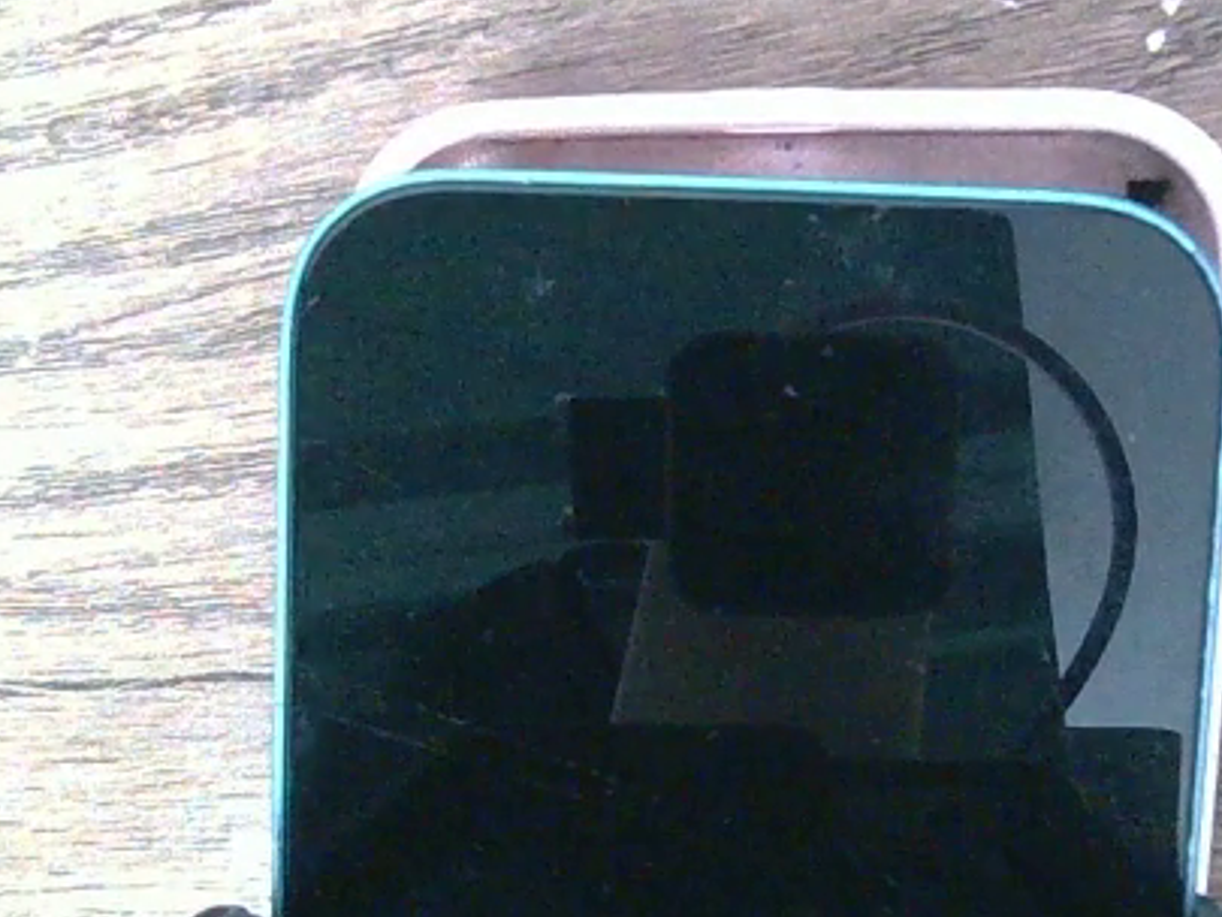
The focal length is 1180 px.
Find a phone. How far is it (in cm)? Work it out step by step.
Pixel: (734, 891)
Edge pixels: (281, 720), (1204, 733)
Size in pixels = sqrt((1204 - 281)**2 + (733 - 720)**2) = 923 px
Physical size ~ 7.0 cm
Depth = focal length * physical size / size in pixels = 1180 * 7.0 / 923 = 8.9 cm
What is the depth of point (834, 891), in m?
0.09
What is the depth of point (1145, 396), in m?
0.09
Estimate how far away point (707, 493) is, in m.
0.09
